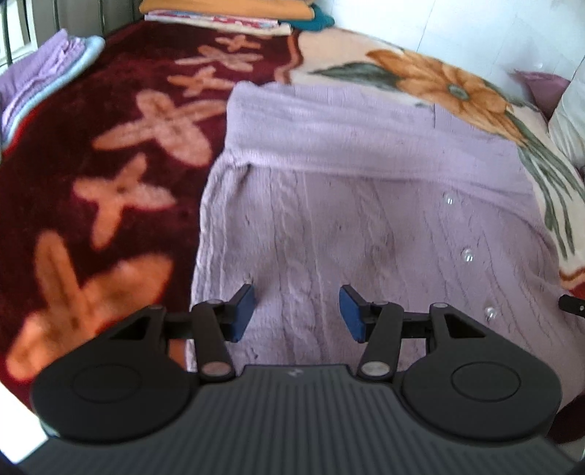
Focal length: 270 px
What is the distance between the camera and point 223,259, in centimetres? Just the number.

17.6

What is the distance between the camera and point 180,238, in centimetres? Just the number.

19.0

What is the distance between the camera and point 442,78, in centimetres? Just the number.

59.0

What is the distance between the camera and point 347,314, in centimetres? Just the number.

12.4

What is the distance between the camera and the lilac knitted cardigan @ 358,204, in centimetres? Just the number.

23.4

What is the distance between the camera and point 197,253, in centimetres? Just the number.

18.5

